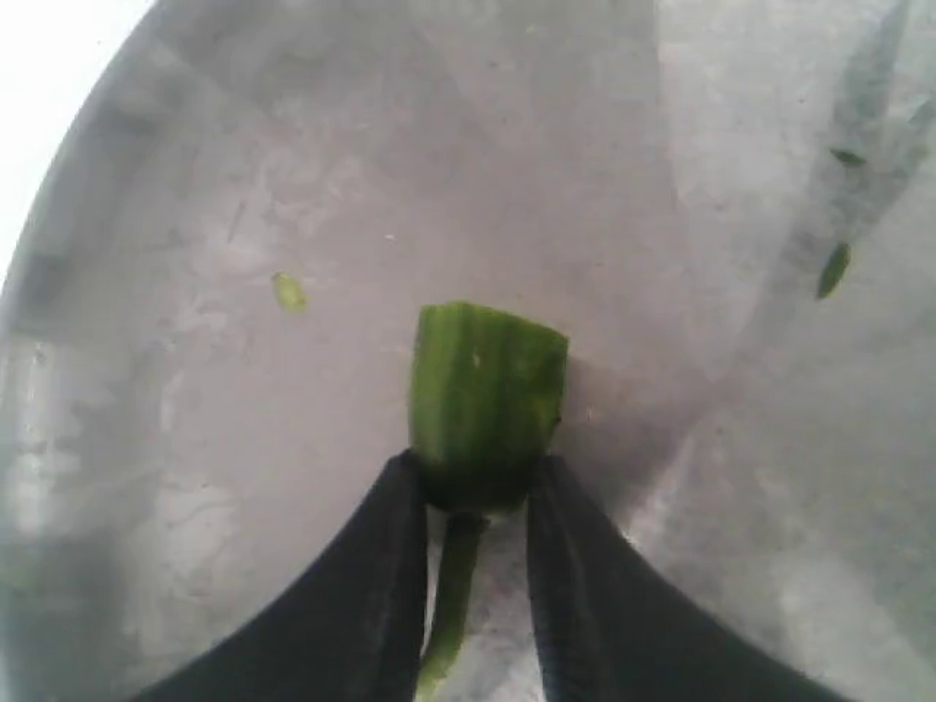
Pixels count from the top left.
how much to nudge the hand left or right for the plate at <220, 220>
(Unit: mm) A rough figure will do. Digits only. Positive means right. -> -52
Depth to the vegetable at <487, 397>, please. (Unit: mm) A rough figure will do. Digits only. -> 114
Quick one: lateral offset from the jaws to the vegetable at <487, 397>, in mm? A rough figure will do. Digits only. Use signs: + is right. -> 2
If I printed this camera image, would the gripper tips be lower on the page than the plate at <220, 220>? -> yes
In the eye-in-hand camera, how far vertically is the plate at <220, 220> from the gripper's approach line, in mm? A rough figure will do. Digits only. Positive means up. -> 39
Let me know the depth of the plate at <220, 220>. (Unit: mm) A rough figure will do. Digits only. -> 147
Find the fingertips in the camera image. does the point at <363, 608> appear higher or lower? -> lower
